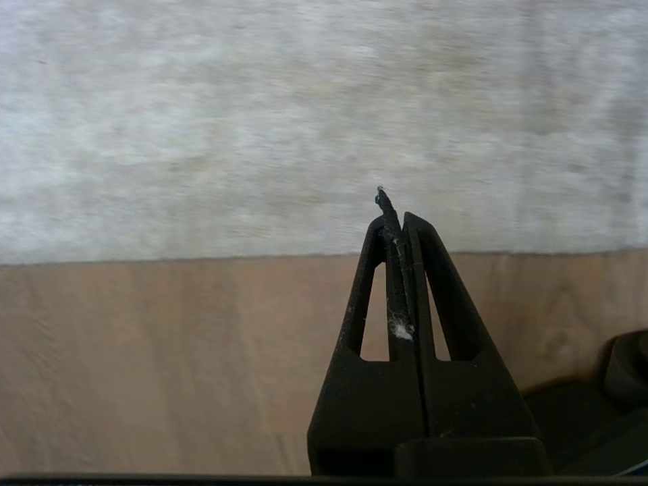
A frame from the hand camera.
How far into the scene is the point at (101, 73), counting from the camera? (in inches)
18.2 inches.
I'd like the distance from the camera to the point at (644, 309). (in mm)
500 millimeters.
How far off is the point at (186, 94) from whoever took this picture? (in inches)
18.1 inches.
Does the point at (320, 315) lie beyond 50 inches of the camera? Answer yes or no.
No.
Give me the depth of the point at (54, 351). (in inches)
24.8 inches.
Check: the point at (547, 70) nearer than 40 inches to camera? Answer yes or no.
Yes.
